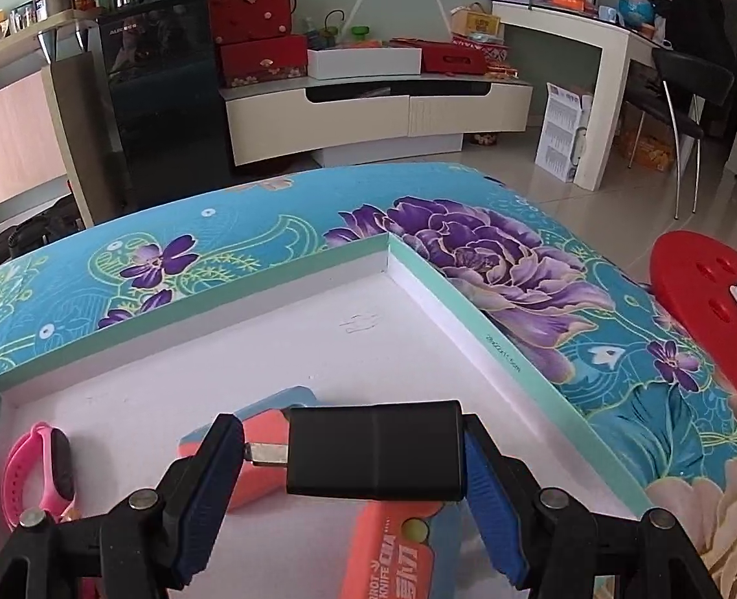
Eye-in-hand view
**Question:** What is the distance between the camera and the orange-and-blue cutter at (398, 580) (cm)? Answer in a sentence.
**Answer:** That's 11.6 cm.

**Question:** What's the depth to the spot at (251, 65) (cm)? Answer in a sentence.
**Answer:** It's 116.7 cm away.

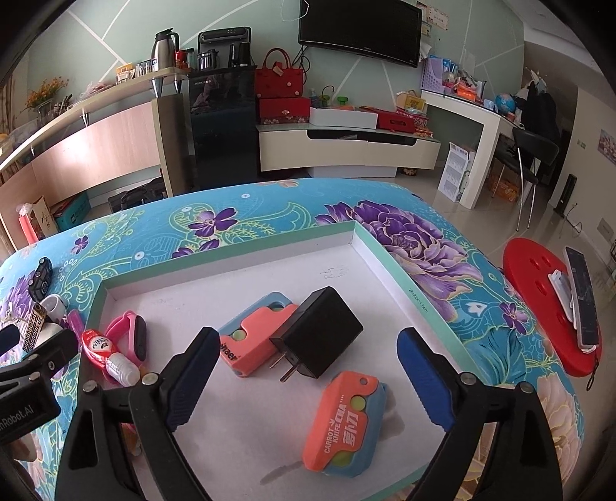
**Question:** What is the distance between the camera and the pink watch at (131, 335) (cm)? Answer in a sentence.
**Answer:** That's 14.9 cm.

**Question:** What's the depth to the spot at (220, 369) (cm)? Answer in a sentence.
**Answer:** It's 15.8 cm away.

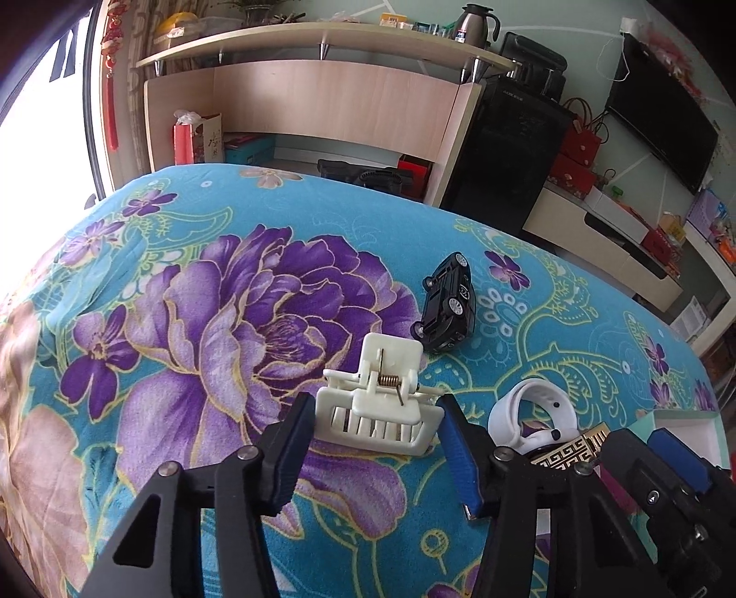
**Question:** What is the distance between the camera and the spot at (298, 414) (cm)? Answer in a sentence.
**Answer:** That's 9.7 cm.

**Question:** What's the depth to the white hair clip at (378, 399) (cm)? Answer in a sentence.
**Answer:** It's 9.8 cm away.

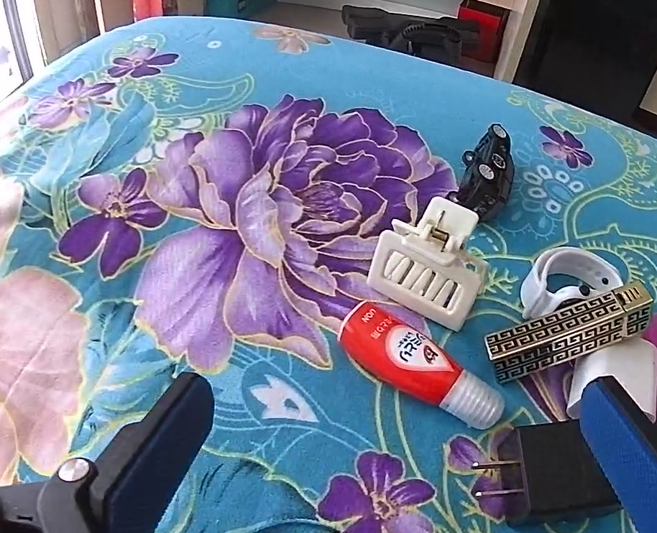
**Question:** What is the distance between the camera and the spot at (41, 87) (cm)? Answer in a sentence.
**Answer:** That's 32.3 cm.

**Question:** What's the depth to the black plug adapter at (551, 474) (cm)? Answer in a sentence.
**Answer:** It's 13.5 cm away.

